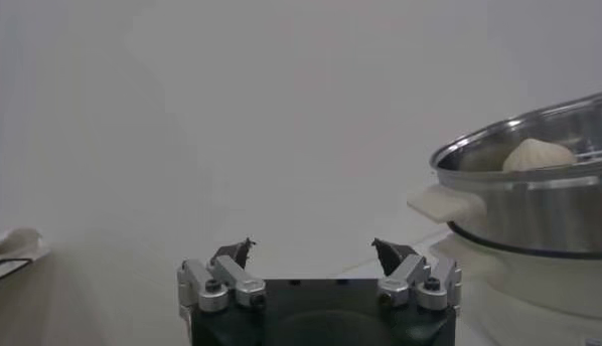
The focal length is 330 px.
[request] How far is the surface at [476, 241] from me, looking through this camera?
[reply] 0.328 m.
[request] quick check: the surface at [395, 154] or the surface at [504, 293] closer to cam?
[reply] The surface at [504, 293].
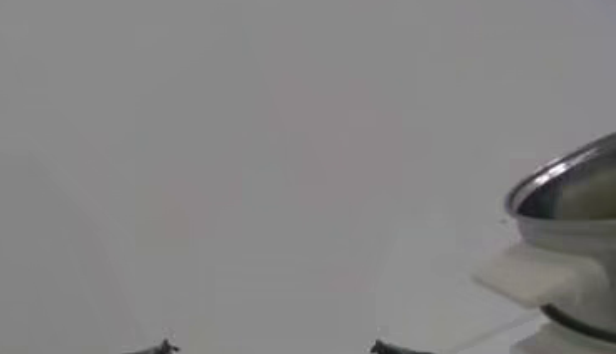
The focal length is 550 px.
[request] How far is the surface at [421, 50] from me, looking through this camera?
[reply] 0.661 m.
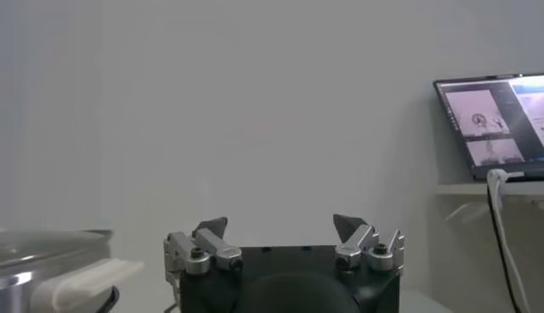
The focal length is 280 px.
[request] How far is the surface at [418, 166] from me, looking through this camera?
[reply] 0.642 m.
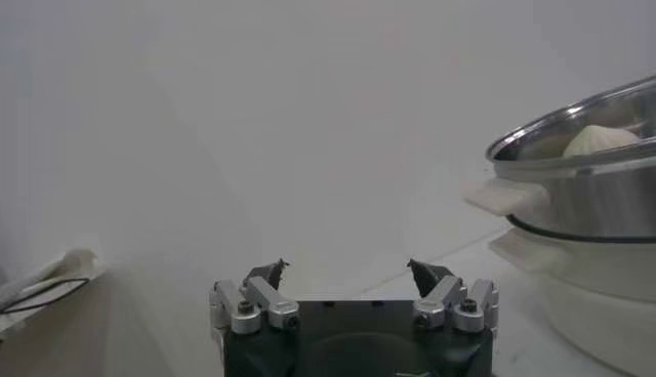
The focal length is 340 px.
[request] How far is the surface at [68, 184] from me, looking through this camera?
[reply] 0.611 m.
